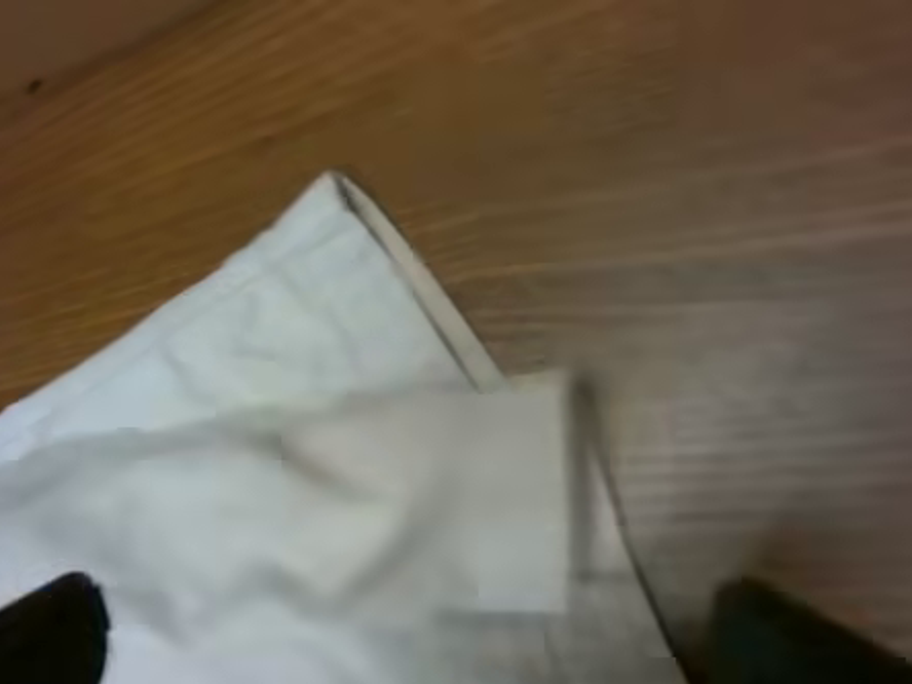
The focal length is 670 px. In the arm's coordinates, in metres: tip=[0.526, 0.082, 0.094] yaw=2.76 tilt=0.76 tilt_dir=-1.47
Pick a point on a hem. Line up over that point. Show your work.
Hem: pixel (413, 288)
Spot straight below the gripper: (554, 569)
Gap right in the image ≈ -0.044 m
Gap up in the image ≈ 0.088 m
Image right, in the arm's axes = (cos(yaw), sin(yaw)) = (cos(2.76), sin(2.76)) = (-0.928, 0.372)
Image up, in the arm's axes = (-sin(yaw), cos(yaw)) = (-0.372, -0.928)
Move = gap right · image right + gap up · image up = -0.044 · (-0.928, 0.372) + 0.088 · (-0.372, -0.928) = (0.008, -0.098) m
Target = tip + move = (0.526, 0.082) + (0.008, -0.098) = (0.534, -0.016) m
Length of the move = √(0.008² + (-0.098)²) = 0.098 m
Already lined up (within 0.02 m)? 0.098 ≥ 0.02, so no
